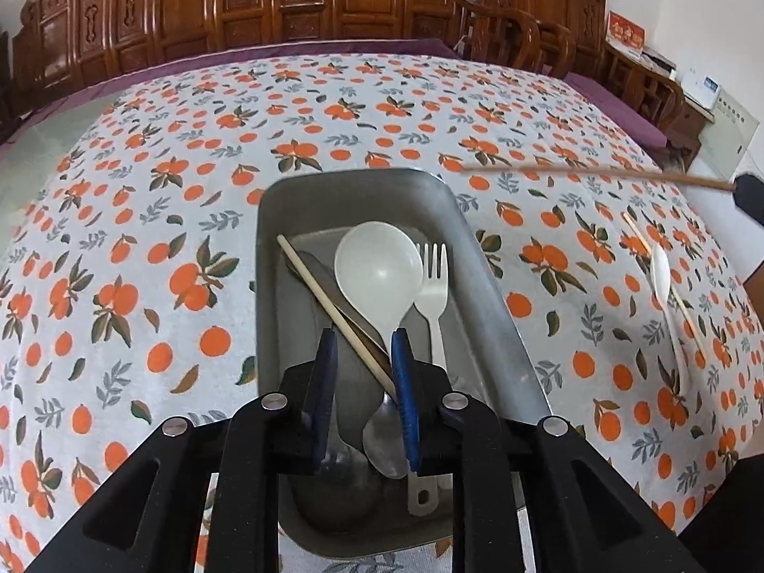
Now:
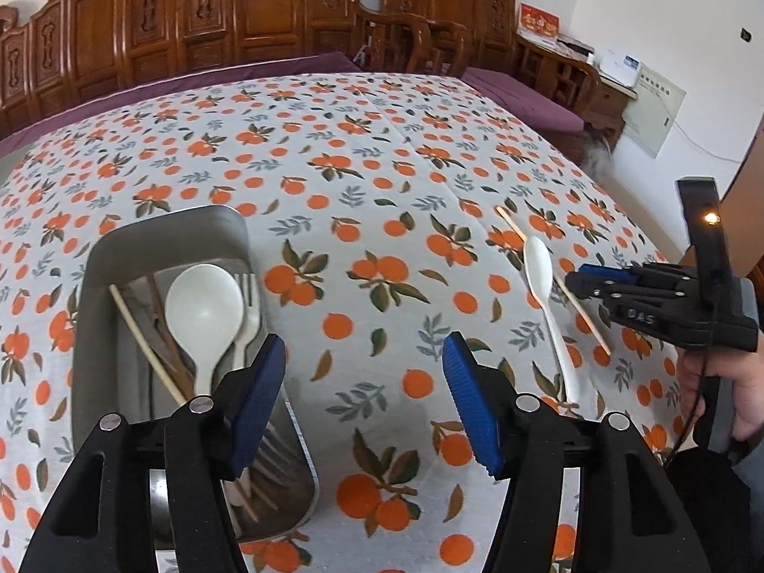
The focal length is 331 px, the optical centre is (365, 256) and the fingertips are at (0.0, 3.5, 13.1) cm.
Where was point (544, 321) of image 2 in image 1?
[665, 321]
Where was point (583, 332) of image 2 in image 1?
[689, 337]
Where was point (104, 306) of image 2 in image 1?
[266, 260]
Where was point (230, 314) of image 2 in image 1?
[411, 280]
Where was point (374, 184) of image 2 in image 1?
[524, 174]
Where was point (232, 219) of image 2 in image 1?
[431, 186]
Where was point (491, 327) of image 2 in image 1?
[630, 320]
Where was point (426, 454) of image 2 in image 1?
[589, 429]
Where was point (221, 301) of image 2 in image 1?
[402, 264]
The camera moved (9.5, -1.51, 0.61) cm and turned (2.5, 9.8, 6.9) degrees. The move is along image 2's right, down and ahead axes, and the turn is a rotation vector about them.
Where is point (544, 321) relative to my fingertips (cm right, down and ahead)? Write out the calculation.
Same point in image 1: (665, 321)
Lens distortion: too large to triangulate
Depth by eye: about 24.5 cm
Right of the camera: about 15.1 cm
Down from the camera: about 5.4 cm
Offset = (right, down, depth) - fingertips = (15.1, 5.4, 24.5) - (0.0, 3.5, 13.1) = (15.1, 1.9, 11.4) cm
Is that point where the fingertips would close? no
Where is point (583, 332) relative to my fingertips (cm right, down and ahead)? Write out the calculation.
Same point in image 1: (689, 337)
Lens distortion: large, but it has little effect on this depth
With the camera's turn undone = (689, 337) rotated by (-2.5, -9.8, -6.9) degrees = (602, 309)
Shift in y = 309 - 332 = -23 px
Pixels from centre = 309 - 256 = 53 px
Depth = (focal length * move down - pixels from centre * move ahead) / shift = (331 * (-1.51) - 53 * 0.61) / (-23) = (-499.81 - 32.33) / (-23) = -532.14 / (-23) = 23.1 cm
Right of the camera: about 18.6 cm
Down from the camera: about 6.5 cm
Offset = (right, down, depth) - fingertips = (18.6, 6.5, 23.1) - (0.0, 3.5, 13.1) = (18.6, 3.0, 10.0) cm
Is that point where the fingertips would close? no
